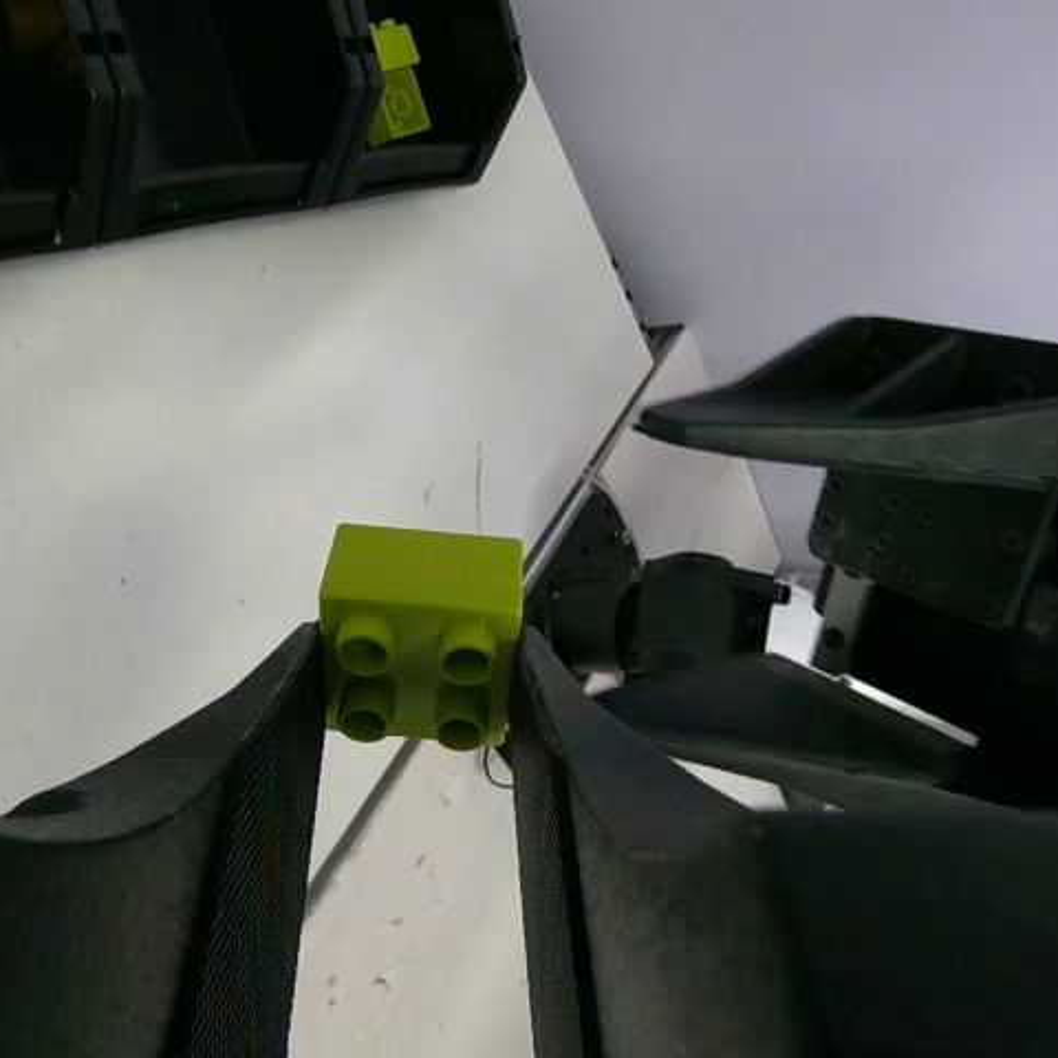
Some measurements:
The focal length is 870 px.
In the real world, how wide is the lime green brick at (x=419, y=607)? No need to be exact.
30 millimeters
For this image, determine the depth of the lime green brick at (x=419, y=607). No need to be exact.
128 millimeters
